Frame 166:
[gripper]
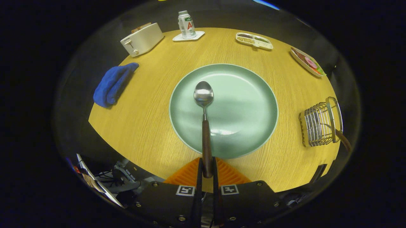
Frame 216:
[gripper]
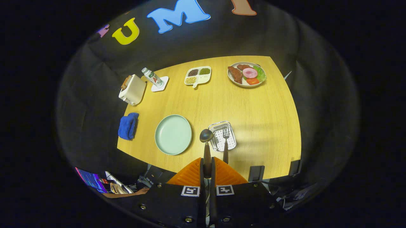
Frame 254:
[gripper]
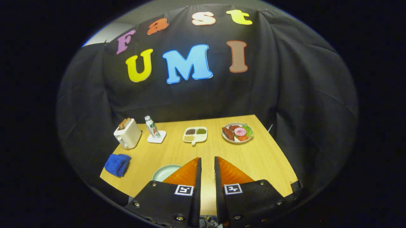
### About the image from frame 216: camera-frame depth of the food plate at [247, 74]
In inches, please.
18.0 inches

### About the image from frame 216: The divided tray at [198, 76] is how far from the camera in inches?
22.1 inches

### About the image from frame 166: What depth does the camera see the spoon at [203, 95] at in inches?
7.7 inches

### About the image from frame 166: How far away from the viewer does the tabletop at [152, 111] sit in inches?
8.5 inches

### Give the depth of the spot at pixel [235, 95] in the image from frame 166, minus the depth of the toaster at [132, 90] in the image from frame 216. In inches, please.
-14.5 inches

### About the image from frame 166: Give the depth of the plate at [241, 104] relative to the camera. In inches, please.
7.7 inches

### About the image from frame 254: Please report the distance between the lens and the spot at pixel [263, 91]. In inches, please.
28.1 inches

